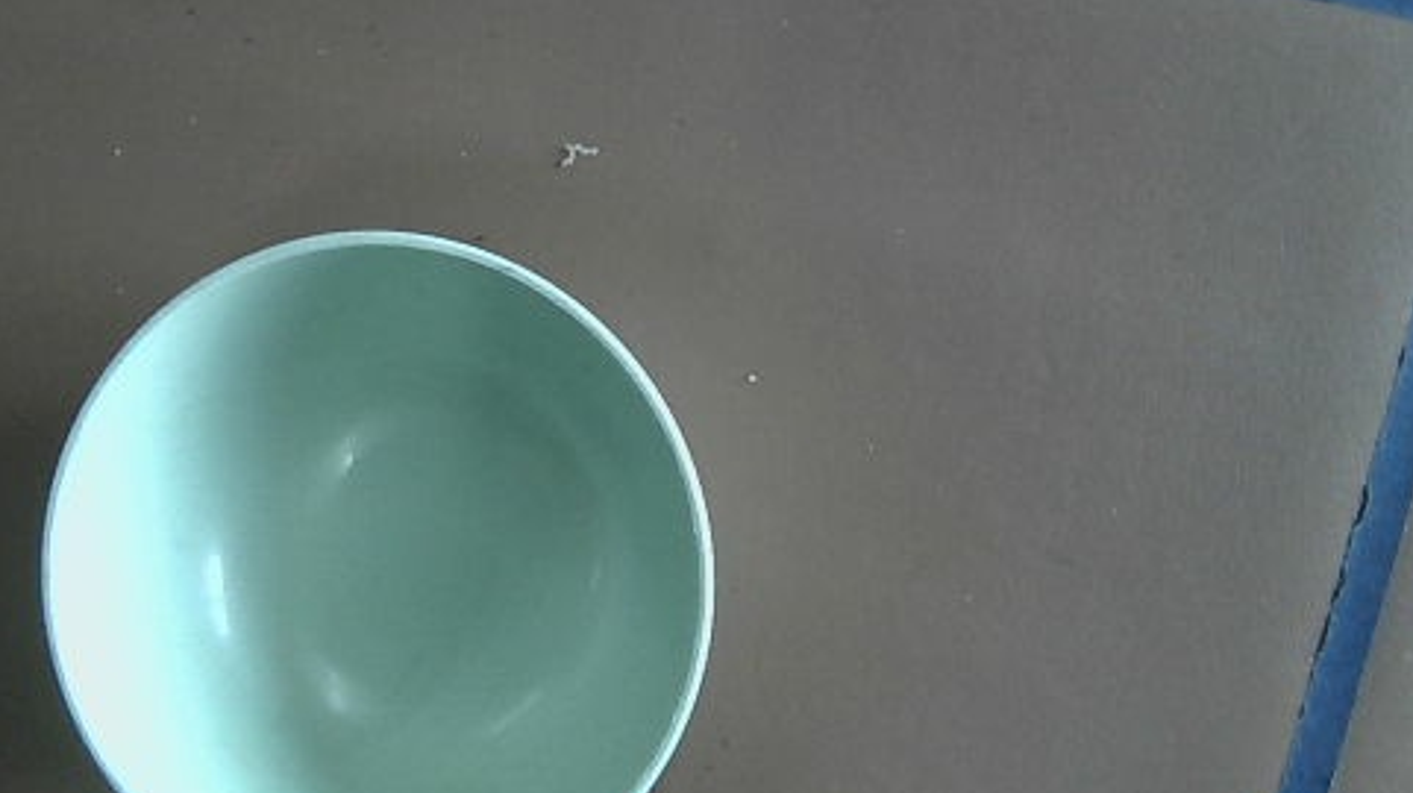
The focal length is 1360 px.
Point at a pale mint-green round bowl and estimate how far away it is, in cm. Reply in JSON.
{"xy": [380, 577], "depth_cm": 31.1}
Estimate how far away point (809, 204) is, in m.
0.310
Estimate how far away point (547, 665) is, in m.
0.301
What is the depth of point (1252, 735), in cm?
29.7
